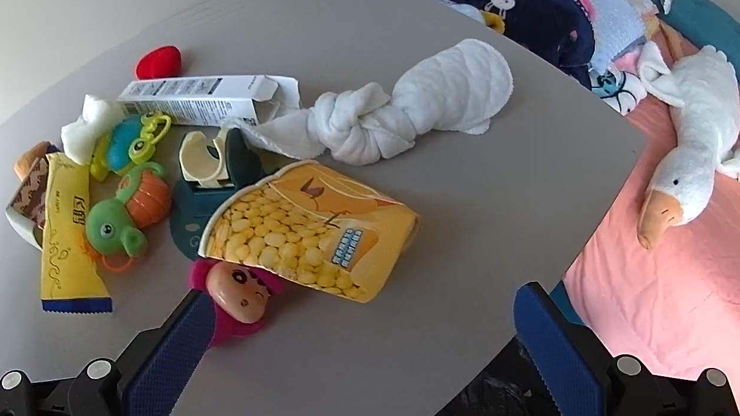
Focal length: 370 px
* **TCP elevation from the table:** 61mm
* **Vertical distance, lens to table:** 187mm
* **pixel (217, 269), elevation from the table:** 39mm
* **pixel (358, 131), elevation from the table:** 34mm
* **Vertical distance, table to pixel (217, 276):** 39mm
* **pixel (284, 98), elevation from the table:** 31mm
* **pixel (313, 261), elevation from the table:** 53mm
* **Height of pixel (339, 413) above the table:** 0mm
